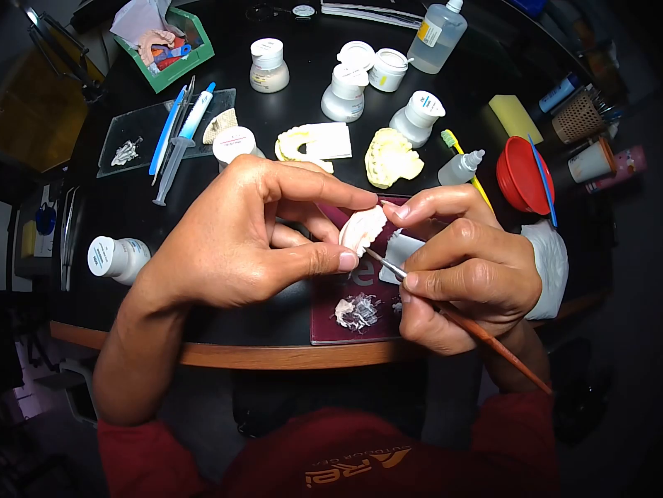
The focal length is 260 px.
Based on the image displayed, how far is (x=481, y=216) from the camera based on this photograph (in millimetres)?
133

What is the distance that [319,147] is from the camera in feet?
0.861

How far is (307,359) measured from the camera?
228 mm

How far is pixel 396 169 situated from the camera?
264 millimetres

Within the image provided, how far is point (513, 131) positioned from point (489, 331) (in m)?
0.354

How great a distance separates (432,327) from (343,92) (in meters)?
0.235

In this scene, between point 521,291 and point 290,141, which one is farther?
point 290,141

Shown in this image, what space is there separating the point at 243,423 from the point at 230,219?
18.65 inches

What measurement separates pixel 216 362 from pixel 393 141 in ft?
0.968

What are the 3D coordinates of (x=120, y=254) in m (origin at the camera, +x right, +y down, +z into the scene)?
(-0.189, 0.004, 0.171)

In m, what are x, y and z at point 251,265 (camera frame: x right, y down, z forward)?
(-0.040, 0.008, 0.124)

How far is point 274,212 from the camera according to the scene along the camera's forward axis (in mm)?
173

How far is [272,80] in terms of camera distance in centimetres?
25.3

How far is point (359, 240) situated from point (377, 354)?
13.4cm

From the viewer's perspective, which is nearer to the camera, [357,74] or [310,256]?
[310,256]

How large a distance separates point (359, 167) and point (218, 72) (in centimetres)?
26.5

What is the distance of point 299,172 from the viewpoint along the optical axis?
13.9 centimetres

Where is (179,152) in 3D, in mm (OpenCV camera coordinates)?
(-161, -107, 225)

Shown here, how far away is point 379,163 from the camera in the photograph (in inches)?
9.84

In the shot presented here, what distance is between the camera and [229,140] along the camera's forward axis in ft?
0.621
